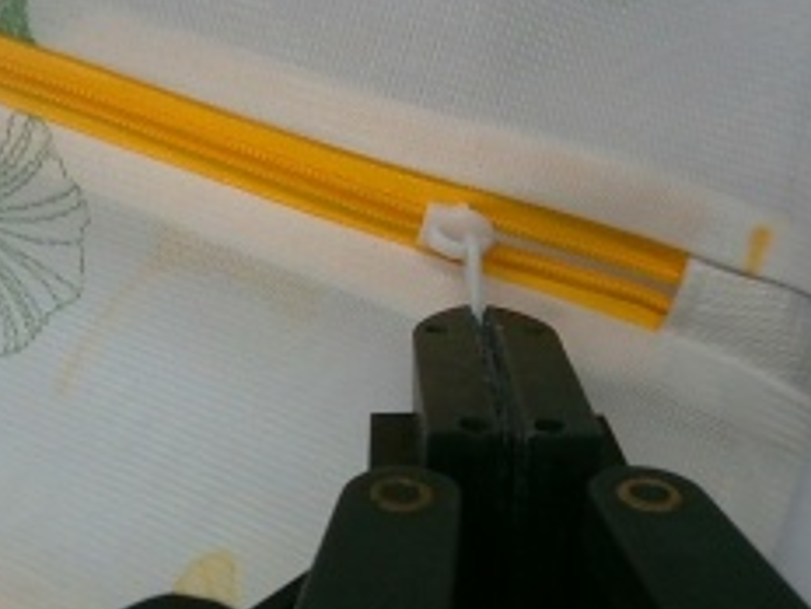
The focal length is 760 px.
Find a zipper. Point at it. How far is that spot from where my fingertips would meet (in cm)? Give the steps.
Where the fingertips would meet: at (470, 369), depth ≈ 11.2 cm
Zipper: at (568, 257), depth ≈ 11.5 cm
Ahead = object depth − fingertip depth = 11.5 − 11.2 = 0.3 cm
Right of the fingertips ≈ 1.5 cm
Down from the fingertips ≈ -1.7 cm
Distance = √(ahead² + right² + down²) = √(0.3² + 1.5² + (-1.7)²) = 2.3 cm
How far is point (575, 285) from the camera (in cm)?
11.5
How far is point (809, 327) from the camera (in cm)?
12.2
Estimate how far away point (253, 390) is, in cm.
13.2
